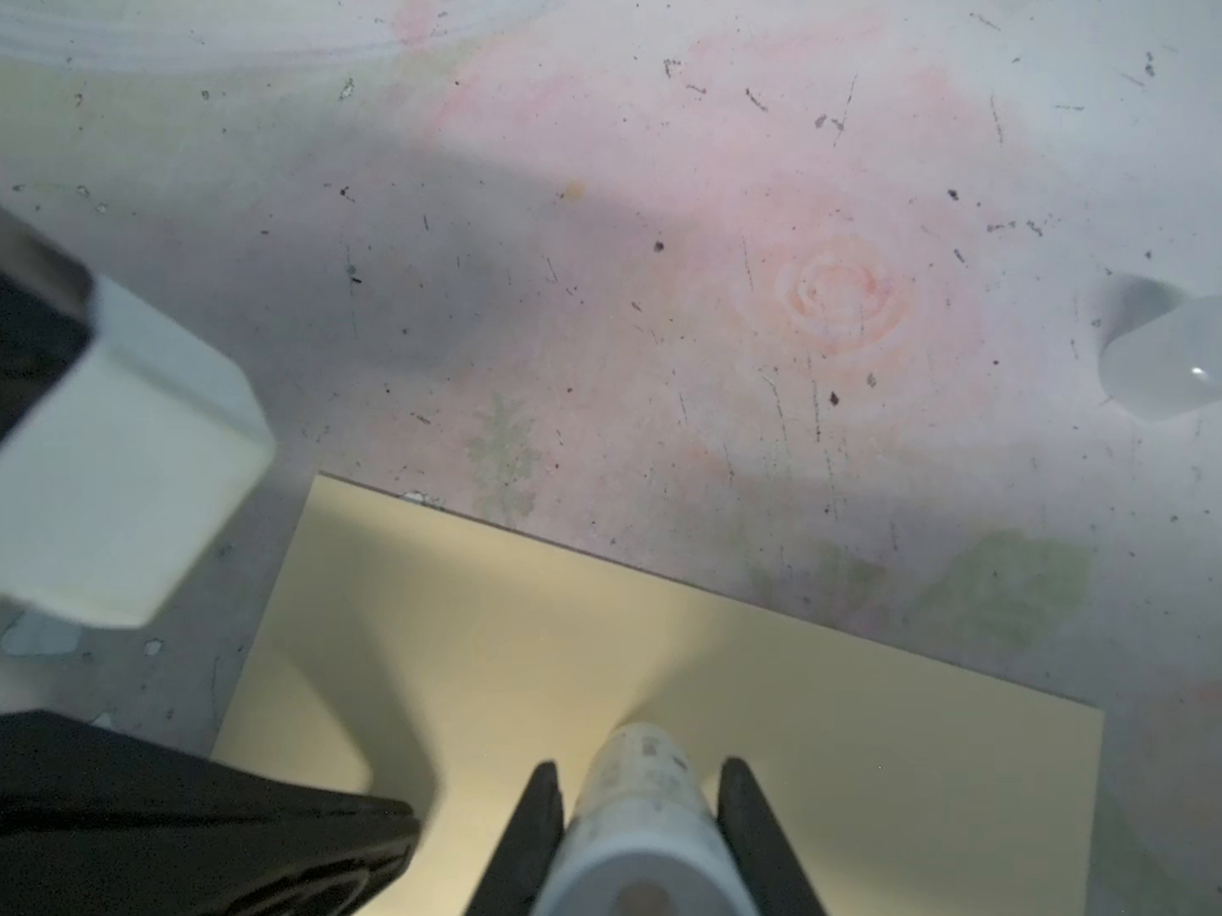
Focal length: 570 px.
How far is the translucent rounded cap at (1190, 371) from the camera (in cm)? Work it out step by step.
True size ≈ 2.5 cm
Edge pixels: (1168, 311), (1204, 406)
Size in pixels = √((1204 − 1168)² + (406 − 311)²) = 102 px
Depth = focal length × true size / size in pixels = 570 × 2.5 / 102 = 14.0 cm
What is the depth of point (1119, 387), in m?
0.164
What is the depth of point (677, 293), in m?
0.174
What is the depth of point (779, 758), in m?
0.147
